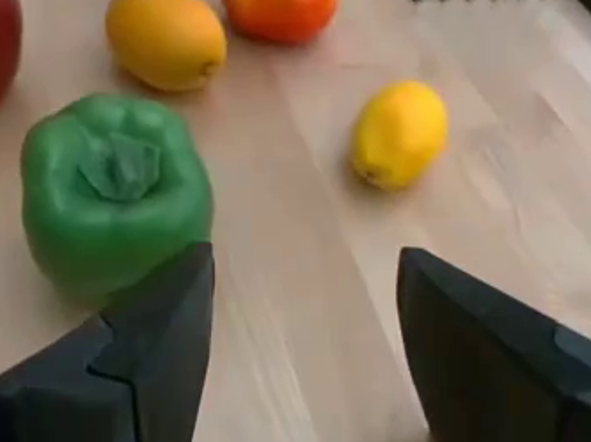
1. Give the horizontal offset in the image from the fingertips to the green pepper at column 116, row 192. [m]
0.063 m to the left
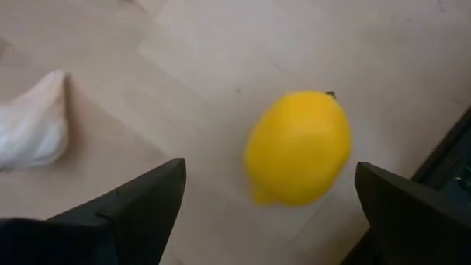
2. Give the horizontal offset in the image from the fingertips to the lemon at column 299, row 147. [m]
0.014 m to the right
